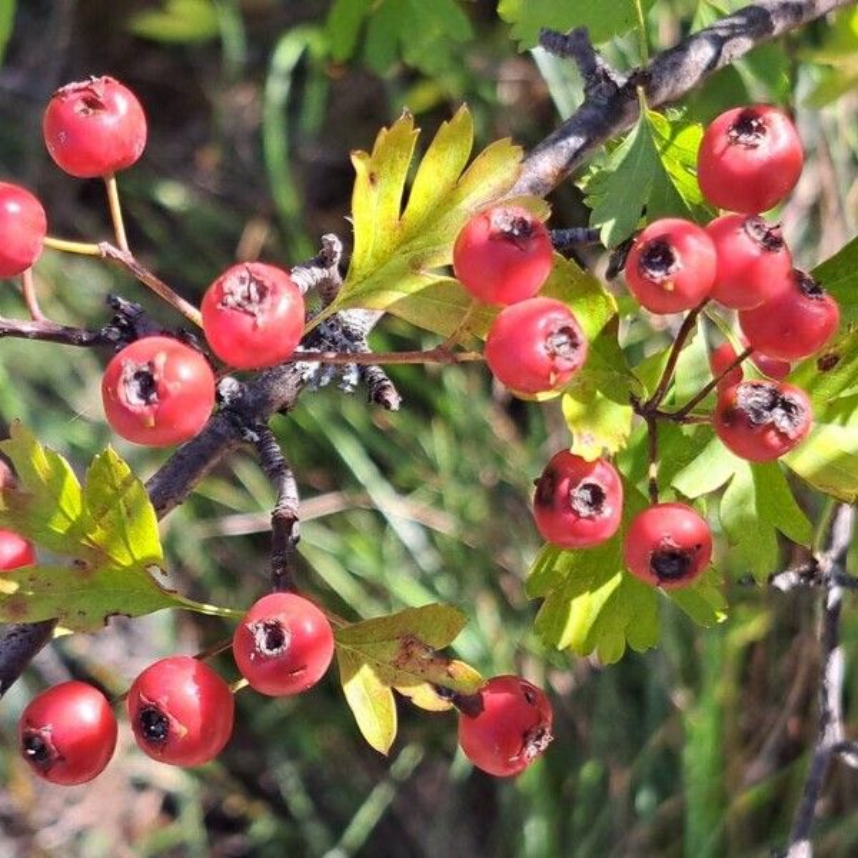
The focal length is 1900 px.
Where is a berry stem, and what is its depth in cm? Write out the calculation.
Pixel: (152, 282)
Endpoints: (102, 242), (202, 322)
Size in the image = √((202 - 102)² + (322 - 242)²) = 128 px
Real size ≈ 1.1 cm
Depth = focal length · real size / size in the image = 1900 · 1.1 / 128 = 16.3 cm
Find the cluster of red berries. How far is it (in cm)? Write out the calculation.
Pixel: (664, 286)
Endpoints: (569, 548), (767, 106)
Size in the image = √((767 - 569)² + (548 - 106)²) = 484 px
Real size ≈ 4.1 cm
Depth = focal length · real size / size in the image = 1900 · 4.1 / 484 = 16.1 cm
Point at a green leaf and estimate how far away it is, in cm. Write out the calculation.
Pixel: (423, 216)
Endpoints: (369, 308), (469, 113)
Size in the image = √((469 - 369)² + (308 - 113)²) = 219 px
Real size ≈ 2.0 cm
Depth = focal length · real size / size in the image = 1900 · 2.0 / 219 = 17.4 cm
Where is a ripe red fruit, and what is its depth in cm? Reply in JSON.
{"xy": [158, 392], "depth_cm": 15.3}
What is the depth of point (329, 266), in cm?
17.8
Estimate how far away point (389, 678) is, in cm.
16.7
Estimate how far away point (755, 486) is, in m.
0.184
